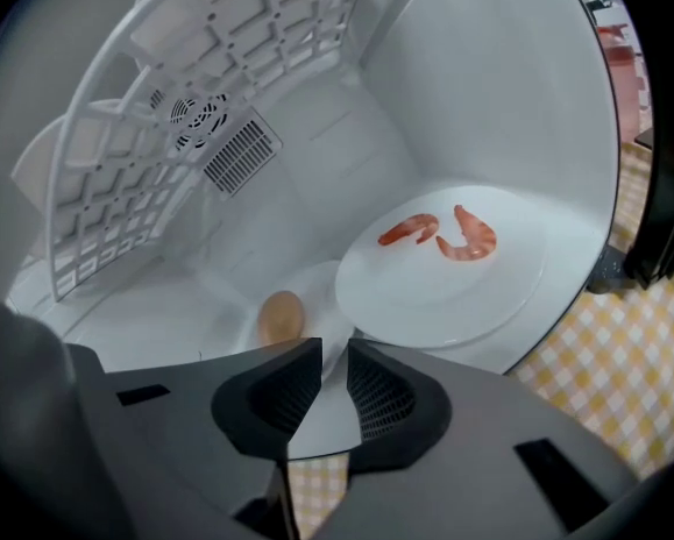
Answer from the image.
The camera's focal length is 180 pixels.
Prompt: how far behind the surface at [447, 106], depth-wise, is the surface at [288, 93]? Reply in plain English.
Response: 0.049 m farther.

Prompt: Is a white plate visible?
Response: yes

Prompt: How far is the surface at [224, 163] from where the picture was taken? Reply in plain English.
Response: Depth: 0.169 m.

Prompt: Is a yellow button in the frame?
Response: no

